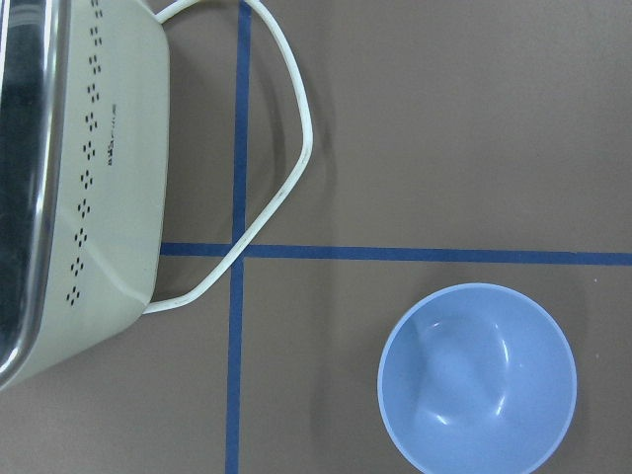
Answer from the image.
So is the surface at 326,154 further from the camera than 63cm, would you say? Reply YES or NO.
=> NO.
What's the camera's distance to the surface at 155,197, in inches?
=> Close to 12.5in.
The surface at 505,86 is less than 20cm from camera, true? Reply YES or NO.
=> NO.
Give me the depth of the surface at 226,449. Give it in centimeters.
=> Looks like 35.3cm.
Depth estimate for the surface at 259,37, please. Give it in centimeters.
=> Roughly 36.0cm from the viewpoint.
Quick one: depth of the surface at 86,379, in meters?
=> The camera is 0.348m from the surface at 86,379.
